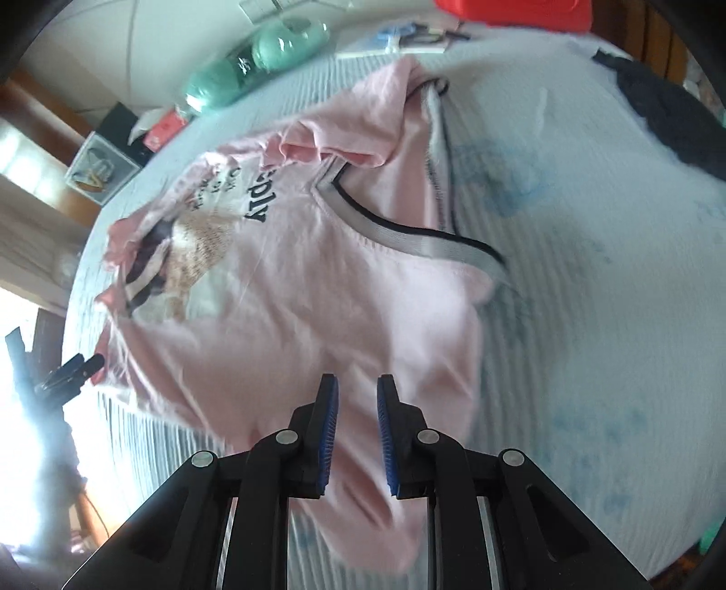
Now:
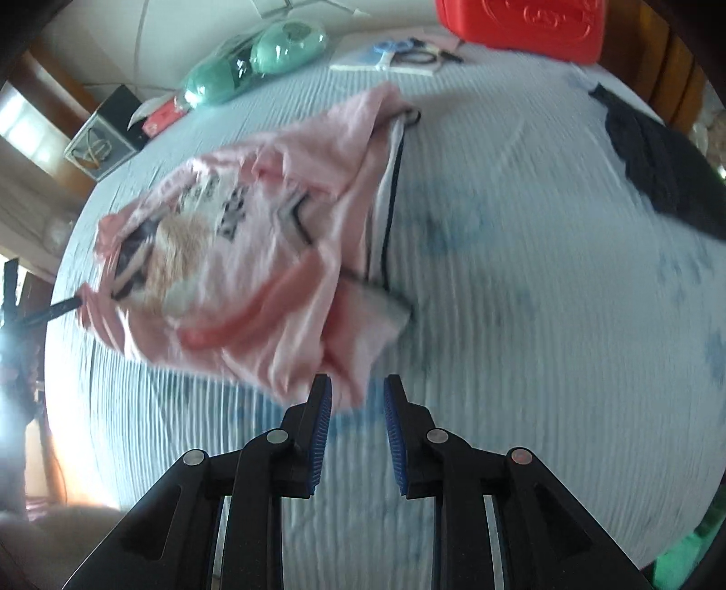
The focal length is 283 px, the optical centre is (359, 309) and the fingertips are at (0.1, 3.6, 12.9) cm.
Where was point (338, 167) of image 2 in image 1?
[377, 135]
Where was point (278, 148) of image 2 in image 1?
[306, 124]
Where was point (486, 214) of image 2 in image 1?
[541, 169]
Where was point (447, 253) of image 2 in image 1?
[514, 208]
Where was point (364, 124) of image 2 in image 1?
[396, 93]
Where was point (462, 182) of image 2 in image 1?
[509, 141]
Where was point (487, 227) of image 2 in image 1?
[546, 181]
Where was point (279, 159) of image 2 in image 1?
[309, 134]
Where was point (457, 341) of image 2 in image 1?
[547, 298]
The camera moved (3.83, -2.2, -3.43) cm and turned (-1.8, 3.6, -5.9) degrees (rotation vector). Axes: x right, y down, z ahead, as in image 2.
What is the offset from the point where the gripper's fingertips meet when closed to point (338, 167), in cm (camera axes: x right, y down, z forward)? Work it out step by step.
Match in image 1: (377, 135)
Lens distortion: too large to triangulate
Estimated depth ≈ 24.0 cm
Right of the camera ≈ -1.9 cm
Down from the camera ≈ -13.3 cm
From the fingertips = (right, down, depth) - fingertips = (-1.9, -13.3, 24.0) - (0.1, 3.6, 12.9) = (-2.0, -16.9, 11.1) cm
Between the fingers? no
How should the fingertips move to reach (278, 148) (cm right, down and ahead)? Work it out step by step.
Match in image 1: (306, 124)
Lens distortion: too large to triangulate
Estimated depth ≈ 25.2 cm
Right of the camera ≈ -8.4 cm
Down from the camera ≈ -16.9 cm
From the fingertips = (right, down, depth) - fingertips = (-8.4, -16.9, 25.2) - (0.1, 3.6, 12.9) = (-8.5, -20.5, 12.3) cm
Between the fingers? no
